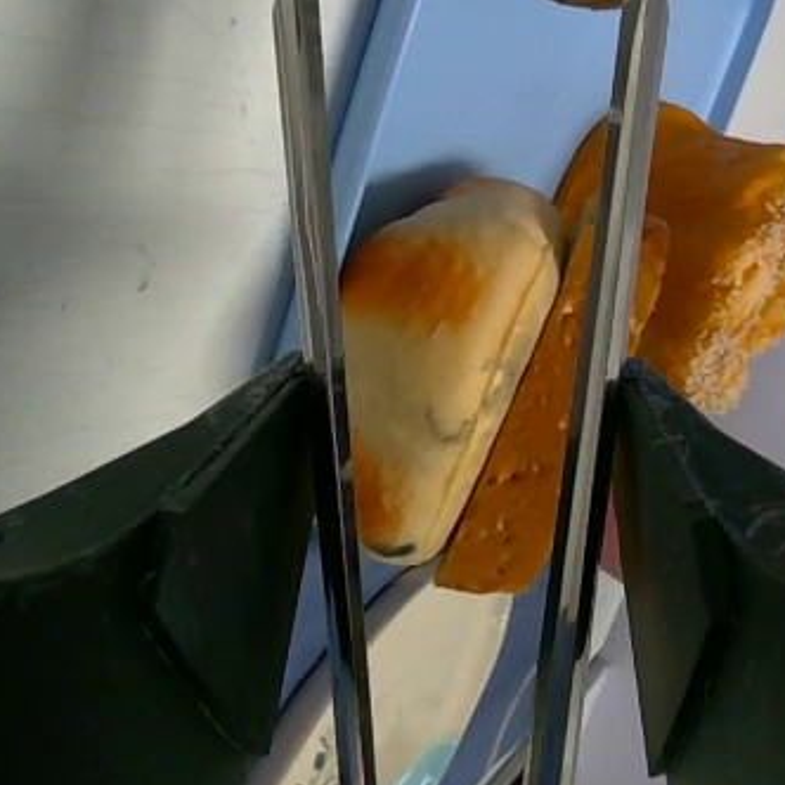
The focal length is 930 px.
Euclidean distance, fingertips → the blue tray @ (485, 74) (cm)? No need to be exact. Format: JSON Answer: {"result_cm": 13}
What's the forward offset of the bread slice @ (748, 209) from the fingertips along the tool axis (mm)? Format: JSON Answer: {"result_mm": 135}
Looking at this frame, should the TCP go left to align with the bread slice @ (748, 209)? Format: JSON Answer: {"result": false}
